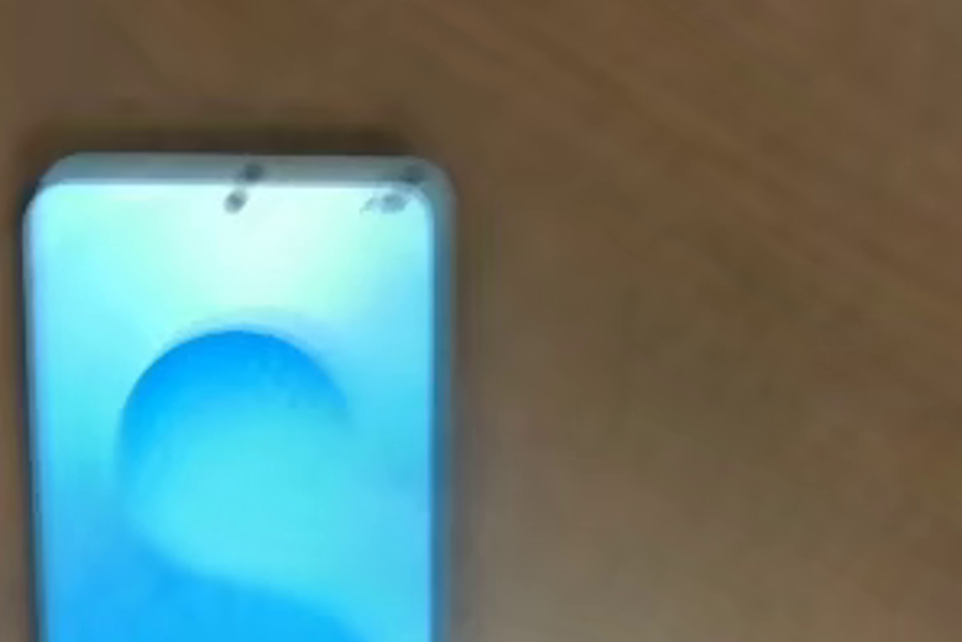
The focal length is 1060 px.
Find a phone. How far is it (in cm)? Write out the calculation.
Location: (238, 277)
Edges: (37, 554), (442, 554)
Apparent span = 442 - 37 = 405 px
Real span ≈ 7.5 cm
Distance = focal length * real span / apparent span = 1060 * 7.5 / 405 = 19.6 cm
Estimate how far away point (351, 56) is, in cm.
19.9
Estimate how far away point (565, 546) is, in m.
0.219
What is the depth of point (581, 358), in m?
0.215
